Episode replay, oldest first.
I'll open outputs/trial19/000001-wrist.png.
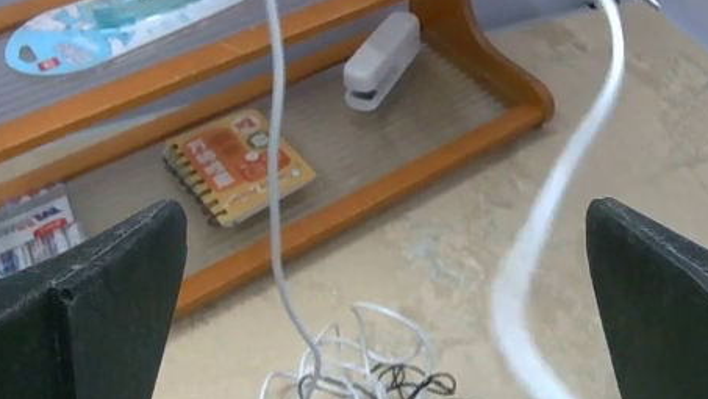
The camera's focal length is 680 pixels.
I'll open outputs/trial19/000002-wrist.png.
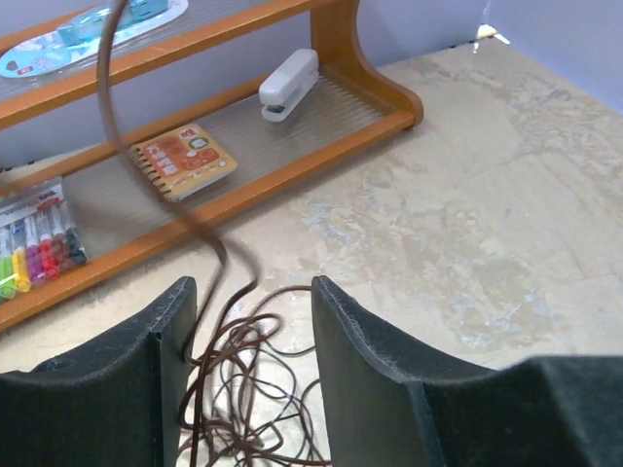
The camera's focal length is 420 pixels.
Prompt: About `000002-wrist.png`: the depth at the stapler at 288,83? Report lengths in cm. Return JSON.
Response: {"value_cm": 45.9}

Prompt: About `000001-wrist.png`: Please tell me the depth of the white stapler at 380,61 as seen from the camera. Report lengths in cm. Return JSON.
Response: {"value_cm": 56.6}

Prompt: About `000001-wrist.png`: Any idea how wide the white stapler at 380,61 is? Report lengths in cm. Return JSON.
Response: {"value_cm": 4.4}

